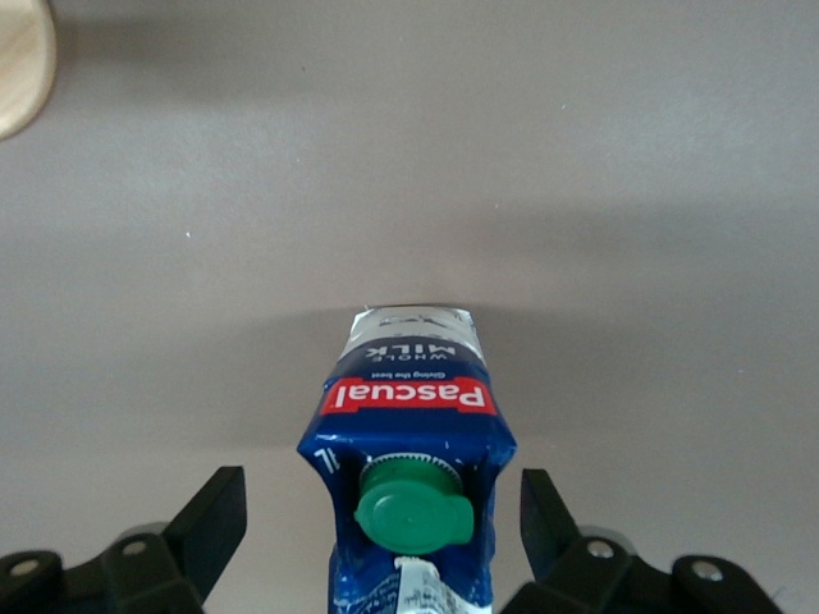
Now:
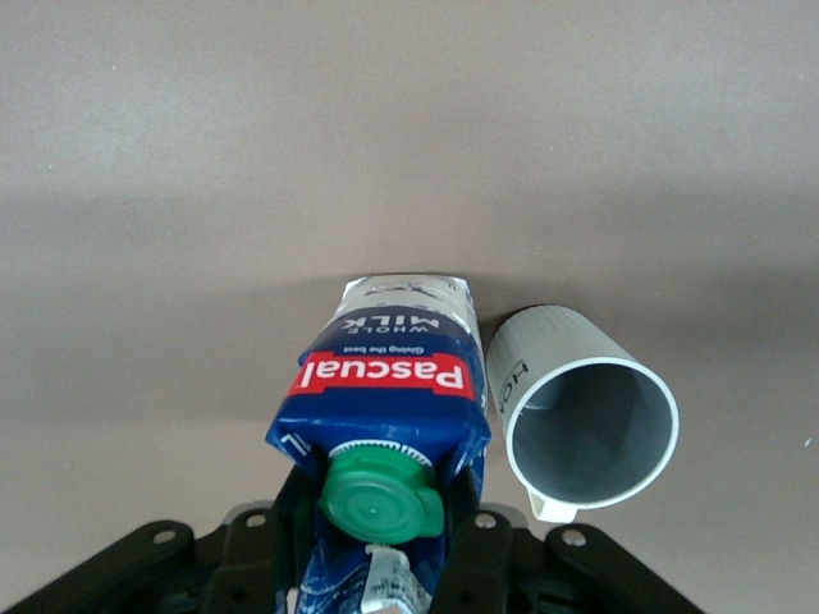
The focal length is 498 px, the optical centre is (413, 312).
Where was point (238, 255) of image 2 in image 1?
[649, 278]
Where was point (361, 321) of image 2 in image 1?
moved
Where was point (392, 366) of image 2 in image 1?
moved
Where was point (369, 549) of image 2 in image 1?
moved
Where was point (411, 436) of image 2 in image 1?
moved
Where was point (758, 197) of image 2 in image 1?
out of view
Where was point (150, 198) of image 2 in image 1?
[575, 227]
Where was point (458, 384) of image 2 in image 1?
moved
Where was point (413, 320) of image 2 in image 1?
moved
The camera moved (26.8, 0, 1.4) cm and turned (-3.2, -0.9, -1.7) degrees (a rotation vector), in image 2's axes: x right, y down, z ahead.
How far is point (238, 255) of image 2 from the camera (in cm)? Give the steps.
In image 1: (649, 278)
Lens distortion: small
Without the rotation = (649, 278) rotated by (3.2, 0.9, 1.7) degrees = (661, 257)
Parallax in x = 661 - 238 = 423 px
Pixels from centre = 661 - 413 = 248 px
Depth = (focal length * move right - pixels from centre * move ahead) / parallax = (498 * 26.8 - 248 * 1.4) / 423 = (13346.4 - 347.2) / 423 = 12999.2 / 423 = 30.7 cm
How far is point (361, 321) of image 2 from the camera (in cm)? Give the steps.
In image 1: it moved, so can't triangulate
Depth: about 18.5 cm
